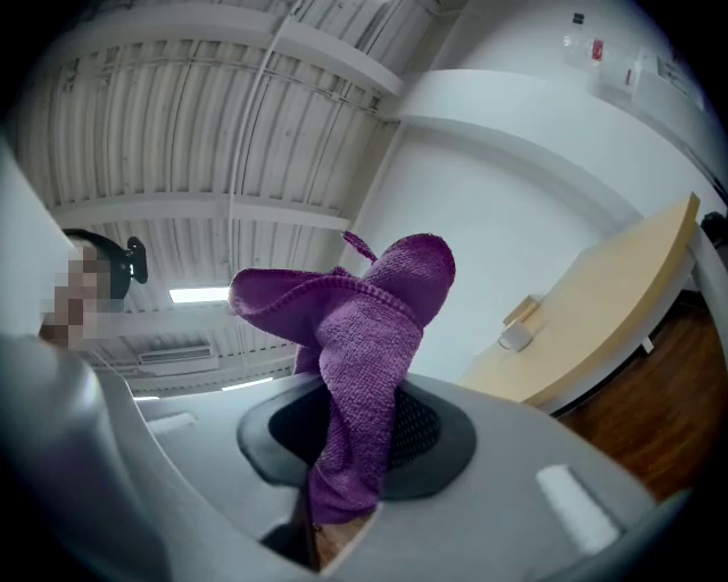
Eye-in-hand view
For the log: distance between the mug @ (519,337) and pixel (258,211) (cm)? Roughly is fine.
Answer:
~196 centimeters
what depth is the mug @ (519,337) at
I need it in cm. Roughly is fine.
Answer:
~44 centimeters
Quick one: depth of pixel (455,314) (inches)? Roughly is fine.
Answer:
~49 inches
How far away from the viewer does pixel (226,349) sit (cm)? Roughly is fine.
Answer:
~284 centimeters
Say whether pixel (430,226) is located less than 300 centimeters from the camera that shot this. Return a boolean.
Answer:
true
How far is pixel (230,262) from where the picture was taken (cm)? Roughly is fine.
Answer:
~145 centimeters
